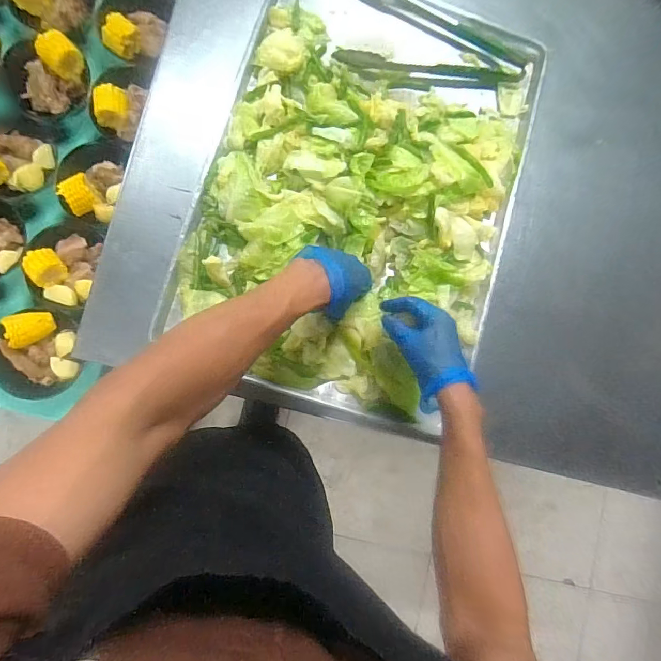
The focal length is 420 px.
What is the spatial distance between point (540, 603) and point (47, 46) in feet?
6.836

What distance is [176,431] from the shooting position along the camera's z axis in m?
0.312

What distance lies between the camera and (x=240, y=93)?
61.4 centimetres

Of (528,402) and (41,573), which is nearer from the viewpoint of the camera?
(41,573)

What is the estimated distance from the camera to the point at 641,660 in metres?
1.550

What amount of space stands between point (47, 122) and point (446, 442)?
803 mm

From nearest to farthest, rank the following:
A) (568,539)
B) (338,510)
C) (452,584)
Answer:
(452,584)
(338,510)
(568,539)

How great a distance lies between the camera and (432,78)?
0.674 metres

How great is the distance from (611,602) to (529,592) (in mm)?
278

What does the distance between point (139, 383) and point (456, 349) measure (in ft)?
1.146

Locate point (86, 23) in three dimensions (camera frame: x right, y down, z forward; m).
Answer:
(-0.421, -0.525, 0.708)

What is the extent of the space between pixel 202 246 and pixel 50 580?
0.472 meters

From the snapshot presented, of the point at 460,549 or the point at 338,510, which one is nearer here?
the point at 460,549

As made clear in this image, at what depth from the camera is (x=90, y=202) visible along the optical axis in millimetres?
642

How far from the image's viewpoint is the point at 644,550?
1.545 meters

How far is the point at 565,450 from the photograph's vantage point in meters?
0.672

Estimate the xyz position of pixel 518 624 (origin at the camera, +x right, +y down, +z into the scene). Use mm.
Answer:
(172, 273, 389)

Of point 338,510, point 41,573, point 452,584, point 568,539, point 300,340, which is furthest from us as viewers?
point 568,539

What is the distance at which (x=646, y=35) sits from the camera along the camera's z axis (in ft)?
2.359

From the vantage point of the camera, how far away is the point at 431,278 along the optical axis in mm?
627

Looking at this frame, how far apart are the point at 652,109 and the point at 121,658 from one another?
0.963 meters

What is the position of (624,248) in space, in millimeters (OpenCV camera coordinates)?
(463, -128, 704)

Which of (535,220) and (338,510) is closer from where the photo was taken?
(535,220)
